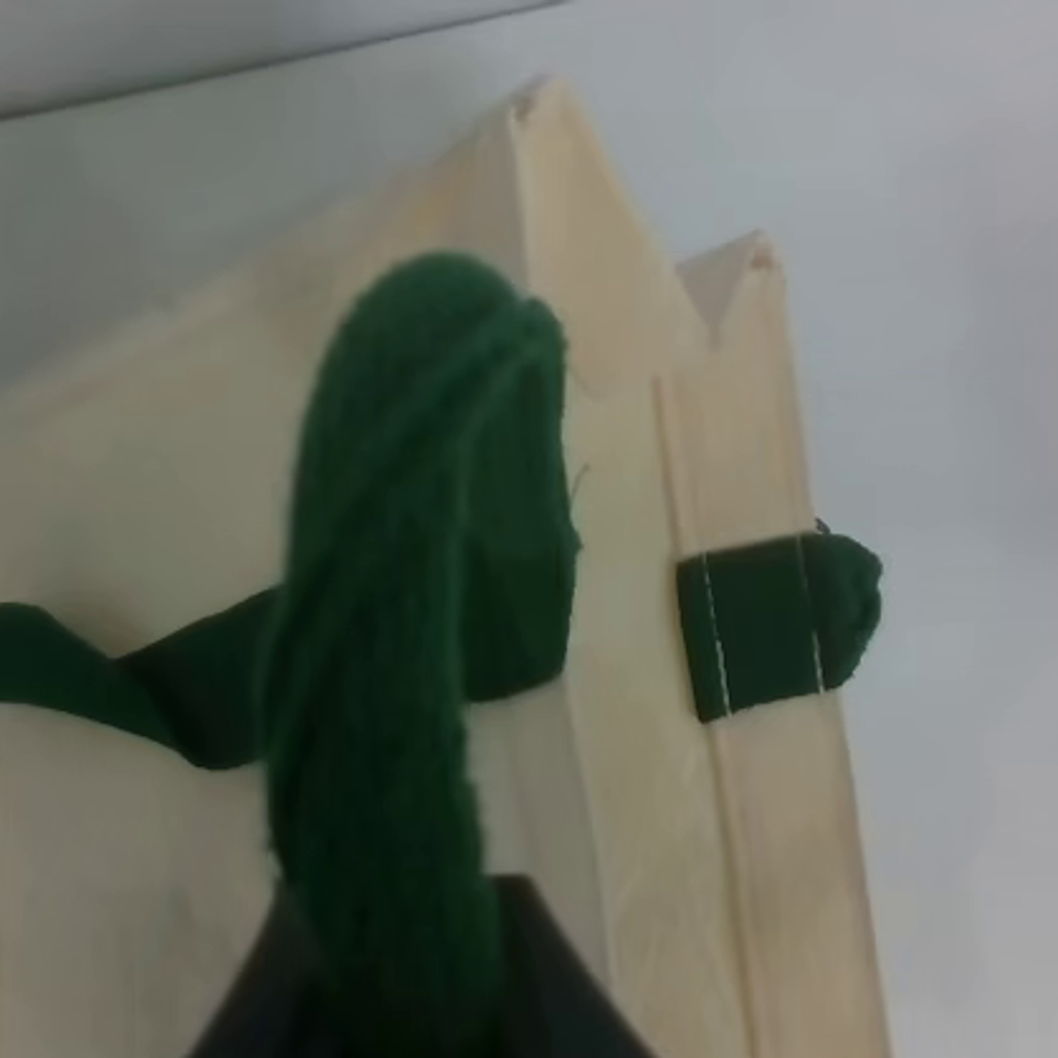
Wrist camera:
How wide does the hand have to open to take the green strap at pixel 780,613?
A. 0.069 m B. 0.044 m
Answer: B
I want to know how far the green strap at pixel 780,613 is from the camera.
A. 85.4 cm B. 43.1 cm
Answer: B
